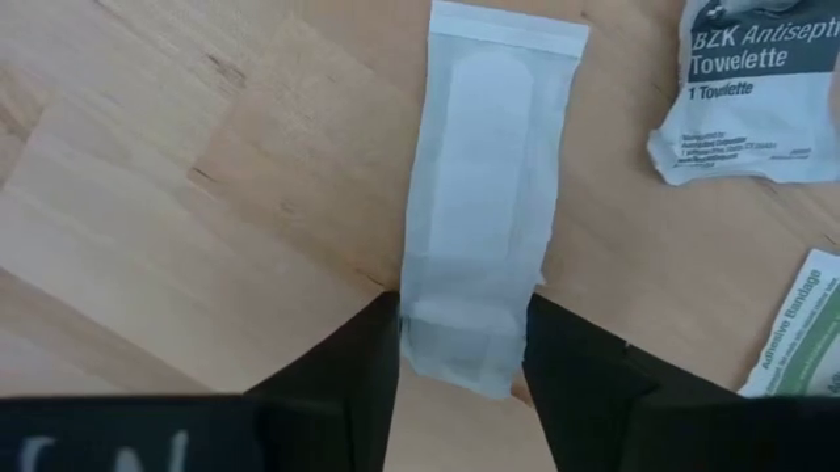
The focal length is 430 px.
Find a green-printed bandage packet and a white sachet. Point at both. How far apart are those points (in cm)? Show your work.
Green-printed bandage packet: pixel (797, 367), depth ≈ 11.9 cm
White sachet: pixel (503, 54), depth ≈ 9.4 cm
Gap across the image ≈ 11.7 cm
Depth gap = 11.9 - 9.4 = 2.5 cm
Straight-line distance = sqrt(gap across the image^2 + depth gap^2) = sqrt(11.7^2 + 2.5^2) = 12.0 cm
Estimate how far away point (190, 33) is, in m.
0.094
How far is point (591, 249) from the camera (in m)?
0.111
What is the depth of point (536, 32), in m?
0.093
